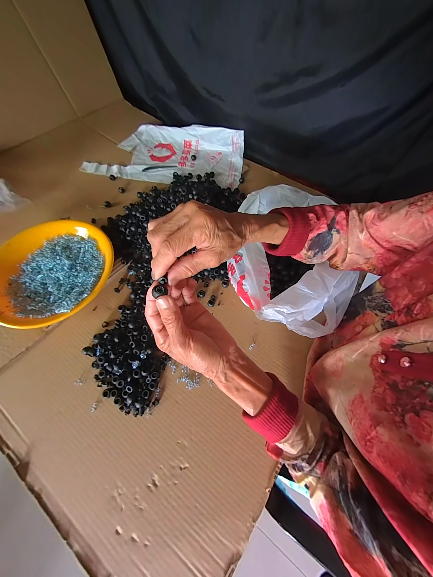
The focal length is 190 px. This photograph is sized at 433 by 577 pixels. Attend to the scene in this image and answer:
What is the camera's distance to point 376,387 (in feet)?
0.68

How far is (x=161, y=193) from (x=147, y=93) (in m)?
0.48

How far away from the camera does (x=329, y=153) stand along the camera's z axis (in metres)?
0.50

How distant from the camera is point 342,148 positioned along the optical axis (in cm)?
48.2

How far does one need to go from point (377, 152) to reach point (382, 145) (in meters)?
0.01

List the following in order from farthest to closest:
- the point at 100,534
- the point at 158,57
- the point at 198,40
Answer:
the point at 158,57
the point at 198,40
the point at 100,534

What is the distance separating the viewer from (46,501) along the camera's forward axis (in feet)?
0.91

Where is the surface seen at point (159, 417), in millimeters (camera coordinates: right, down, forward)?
(-94, 213, 323)

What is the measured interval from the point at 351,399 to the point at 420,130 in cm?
53.2

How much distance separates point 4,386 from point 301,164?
0.83 metres

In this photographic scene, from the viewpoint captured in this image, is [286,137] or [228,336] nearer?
[228,336]

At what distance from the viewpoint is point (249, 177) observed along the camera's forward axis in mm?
588

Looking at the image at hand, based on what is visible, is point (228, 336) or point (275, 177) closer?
point (228, 336)

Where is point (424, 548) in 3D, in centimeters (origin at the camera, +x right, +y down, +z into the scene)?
(12.8, 16.1, 12.1)

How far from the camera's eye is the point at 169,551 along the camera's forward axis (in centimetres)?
25.4

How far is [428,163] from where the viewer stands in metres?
0.40

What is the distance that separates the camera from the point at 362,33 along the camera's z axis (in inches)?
15.62

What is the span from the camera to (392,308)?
0.915 ft

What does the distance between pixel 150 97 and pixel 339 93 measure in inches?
24.61

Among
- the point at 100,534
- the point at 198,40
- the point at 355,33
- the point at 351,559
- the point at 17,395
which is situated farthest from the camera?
the point at 198,40

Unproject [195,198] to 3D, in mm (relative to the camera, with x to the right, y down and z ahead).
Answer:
(-50, -216, 466)

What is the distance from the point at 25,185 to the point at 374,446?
0.86 meters

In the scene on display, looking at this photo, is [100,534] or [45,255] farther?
[45,255]
